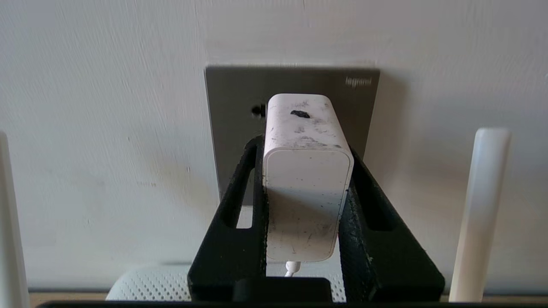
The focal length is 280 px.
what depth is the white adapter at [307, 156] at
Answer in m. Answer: Close to 0.092 m.
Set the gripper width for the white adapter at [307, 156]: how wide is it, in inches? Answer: Close to 1.2 in.
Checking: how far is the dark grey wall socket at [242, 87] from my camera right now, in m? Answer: Maybe 0.157 m.
